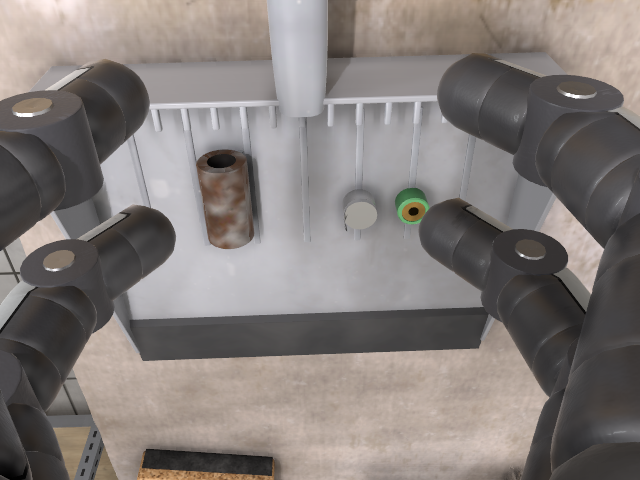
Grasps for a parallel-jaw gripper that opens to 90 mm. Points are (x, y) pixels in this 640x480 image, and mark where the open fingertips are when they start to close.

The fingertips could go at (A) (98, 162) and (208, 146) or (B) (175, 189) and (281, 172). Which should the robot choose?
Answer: B

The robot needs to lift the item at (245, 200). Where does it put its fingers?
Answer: [[186, 193], [272, 191]]

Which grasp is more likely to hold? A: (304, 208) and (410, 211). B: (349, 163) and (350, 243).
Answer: B

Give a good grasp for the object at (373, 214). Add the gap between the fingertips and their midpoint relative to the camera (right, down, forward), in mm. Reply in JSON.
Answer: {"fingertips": [[360, 236], [362, 170]], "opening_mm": 45, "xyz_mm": [24, -20, 325]}

